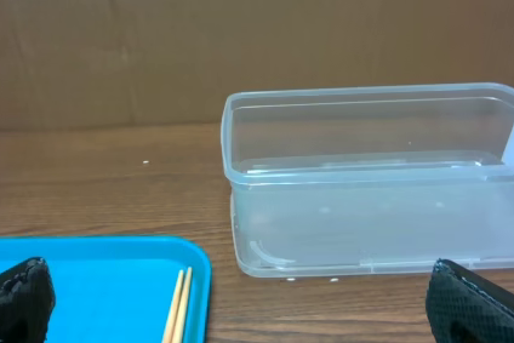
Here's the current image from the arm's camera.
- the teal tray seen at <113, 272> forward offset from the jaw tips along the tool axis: 19.2 centimetres
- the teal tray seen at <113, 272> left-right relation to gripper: Left
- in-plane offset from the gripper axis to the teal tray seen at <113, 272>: Left 11.1 centimetres, down 18.2 centimetres
